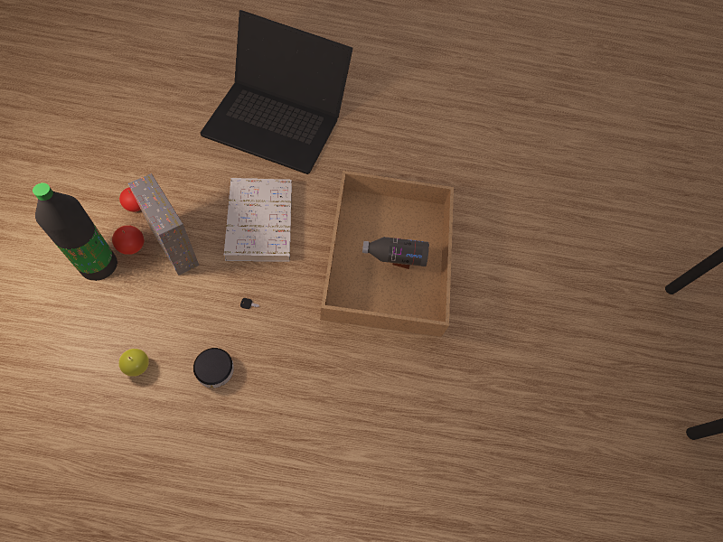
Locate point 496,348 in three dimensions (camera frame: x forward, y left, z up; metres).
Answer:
(1.273, -0.331, -0.189)

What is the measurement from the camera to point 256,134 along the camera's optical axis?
148.8 centimetres

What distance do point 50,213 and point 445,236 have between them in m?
0.90

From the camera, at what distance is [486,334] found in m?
1.29

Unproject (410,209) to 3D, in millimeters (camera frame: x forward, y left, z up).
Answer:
(1432, -136, 171)

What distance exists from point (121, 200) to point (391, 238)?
0.69 m

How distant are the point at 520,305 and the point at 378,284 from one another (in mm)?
369

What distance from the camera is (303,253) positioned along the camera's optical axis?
4.398ft

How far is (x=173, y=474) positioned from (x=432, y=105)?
1247 mm

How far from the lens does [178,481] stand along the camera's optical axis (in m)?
1.07

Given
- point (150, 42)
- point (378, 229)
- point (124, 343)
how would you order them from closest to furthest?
point (124, 343), point (378, 229), point (150, 42)

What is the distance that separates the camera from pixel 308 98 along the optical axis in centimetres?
153.4

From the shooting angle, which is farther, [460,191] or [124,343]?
[460,191]

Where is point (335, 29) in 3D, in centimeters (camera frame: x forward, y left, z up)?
(173.8, 8.6, 80.9)

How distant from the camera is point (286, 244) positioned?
1312mm

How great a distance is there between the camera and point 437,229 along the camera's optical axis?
1.41m

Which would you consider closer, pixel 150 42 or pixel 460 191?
pixel 460 191

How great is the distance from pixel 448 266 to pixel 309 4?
1.11 m

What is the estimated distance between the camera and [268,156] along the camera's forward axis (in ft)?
4.78

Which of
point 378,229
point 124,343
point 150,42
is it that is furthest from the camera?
point 150,42

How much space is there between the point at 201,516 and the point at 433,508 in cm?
47.5

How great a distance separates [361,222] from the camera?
1.40 meters
